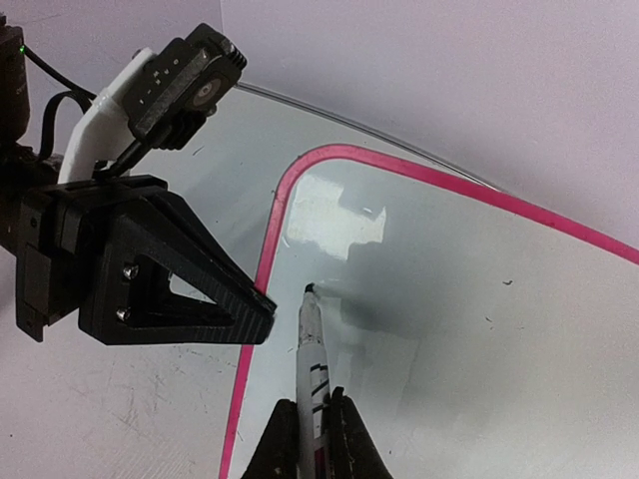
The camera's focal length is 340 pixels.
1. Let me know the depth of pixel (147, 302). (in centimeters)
The camera is 15.0 cm from pixel (147, 302).
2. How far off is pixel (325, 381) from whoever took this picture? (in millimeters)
Around 96 mm.
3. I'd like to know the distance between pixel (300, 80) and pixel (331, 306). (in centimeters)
60.7 cm
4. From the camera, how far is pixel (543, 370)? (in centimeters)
12.3 cm from the camera.
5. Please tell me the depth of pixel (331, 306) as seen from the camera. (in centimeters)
Pixel (331, 306) sits about 14.1 cm away.
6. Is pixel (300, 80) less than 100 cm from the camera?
yes
